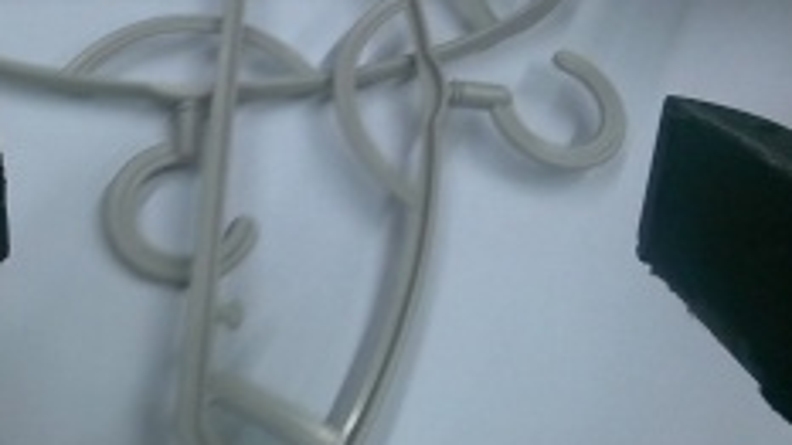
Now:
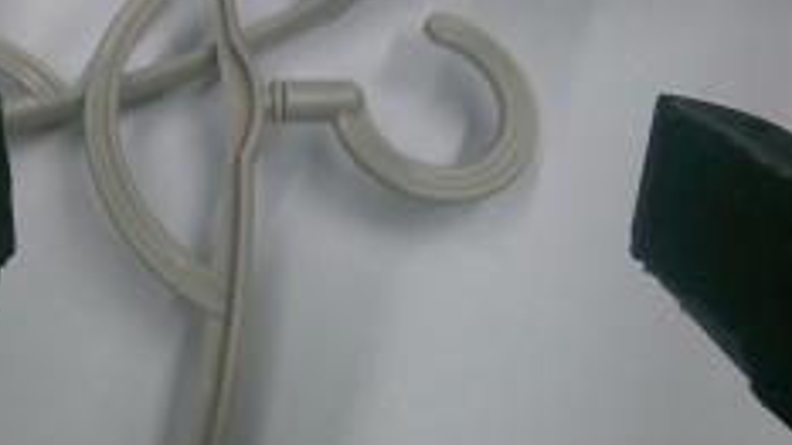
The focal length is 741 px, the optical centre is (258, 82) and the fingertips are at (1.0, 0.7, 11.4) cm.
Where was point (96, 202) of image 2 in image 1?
[341, 140]
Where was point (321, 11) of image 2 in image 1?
[482, 41]
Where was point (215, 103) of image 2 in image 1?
[411, 91]
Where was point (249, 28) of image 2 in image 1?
[438, 46]
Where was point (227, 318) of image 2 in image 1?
[425, 214]
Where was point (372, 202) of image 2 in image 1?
[512, 163]
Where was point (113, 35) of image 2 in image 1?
[349, 42]
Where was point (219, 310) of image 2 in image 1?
[418, 208]
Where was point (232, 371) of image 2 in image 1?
[427, 249]
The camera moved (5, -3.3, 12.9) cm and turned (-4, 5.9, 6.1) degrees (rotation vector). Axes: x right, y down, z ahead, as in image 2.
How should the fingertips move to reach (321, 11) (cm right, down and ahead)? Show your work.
Match in image 1: (482, 41)
Lens distortion: small
With the camera's turn undone = (482, 41) rotated by (4, -5.9, -6.1) degrees = (394, -29)
Shift in x = 394 − 321 = 73 px
Pixels from centre = 394 − 258 = 136 px
Depth = (focal length × move right − pixels from centre × move ahead) ÷ shift = (741 × 5 − 136 × 12.9) ÷ 73 = (3705 − 1754.4) ÷ 73 = 1950.6 ÷ 73 = 26.7 cm
Right of the camera = (x − centre x) × depth ÷ focal length = (321 − 258) × 26.7 ÷ 741 = 2.3 cm
Down from the camera = (y − centre y) × depth ÷ focal length = (11 − 82) × 26.7 ÷ 741 = -2.6 cm
From the fingertips = (right, down, depth) − fingertips = (2.3, -2.6, 26.7) − (1.0, 0.7, 11.4) = (1.3, -3.3, 15.3) cm
Between the fingers? no
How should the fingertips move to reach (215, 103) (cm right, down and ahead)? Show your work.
Match in image 1: (411, 91)
Lens distortion: small
With the camera's turn undone = (411, 91) rotated by (4, -5.9, -6.1) degrees = (331, 27)
Shift in x = 331 − 215 = 116 px
Pixels from centre = 331 − 258 = 73 px
Depth = (focal length × move right − pixels from centre × move ahead) ÷ shift = (741 × 5 − 73 × 12.9) ÷ 116 = (3705 − 941.7) ÷ 116 = 2763.3 ÷ 116 = 23.8 cm
Right of the camera = (x − centre x) × depth ÷ focal length = (215 − 258) × 23.8 ÷ 741 = -1.4 cm
Down from the camera = (y − centre y) × depth ÷ focal length = (103 − 82) × 23.8 ÷ 741 = 0.7 cm
From the fingertips = (right, down, depth) − fingertips = (-1.4, 0.7, 23.8) − (1.0, 0.7, 11.4) = (-2.4, 0.0, 12.4) cm
Between the fingers? no
